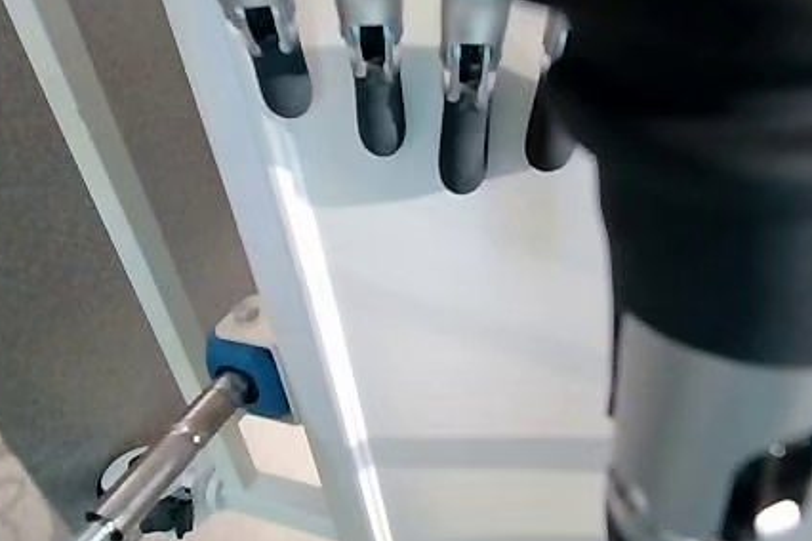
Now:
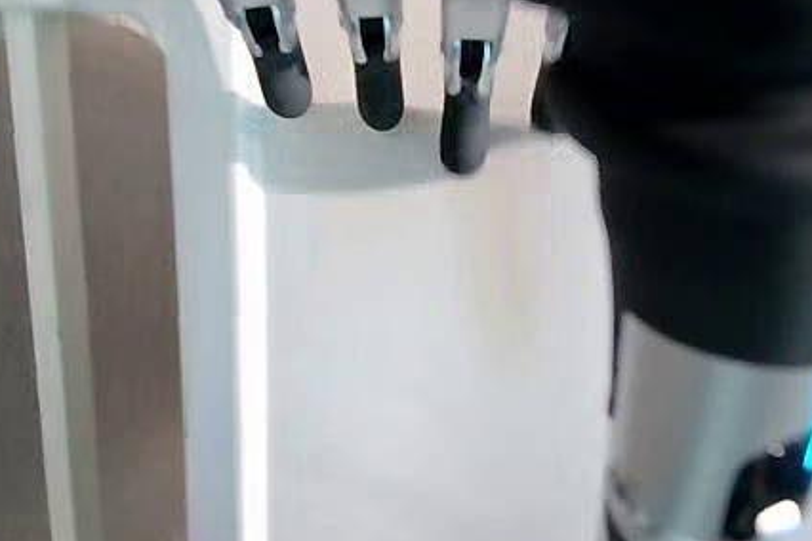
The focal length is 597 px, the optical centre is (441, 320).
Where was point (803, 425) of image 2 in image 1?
on the gripper
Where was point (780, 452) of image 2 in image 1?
on the gripper
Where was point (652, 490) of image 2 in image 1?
on the gripper
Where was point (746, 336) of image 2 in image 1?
on the gripper
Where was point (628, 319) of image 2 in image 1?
on the gripper
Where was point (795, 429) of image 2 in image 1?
on the gripper
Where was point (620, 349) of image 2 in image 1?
on the gripper
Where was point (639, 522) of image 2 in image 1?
on the gripper
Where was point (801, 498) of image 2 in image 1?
on the gripper
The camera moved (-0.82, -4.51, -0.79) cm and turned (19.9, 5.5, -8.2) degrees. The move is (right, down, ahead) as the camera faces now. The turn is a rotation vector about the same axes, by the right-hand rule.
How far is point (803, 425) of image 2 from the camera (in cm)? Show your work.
In image 1: it moves with the camera, so can't triangulate
Depth by eye ≈ 6.3 cm
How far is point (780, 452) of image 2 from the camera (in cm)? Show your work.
In image 1: it moves with the camera, so can't triangulate
Depth by eye ≈ 6.5 cm
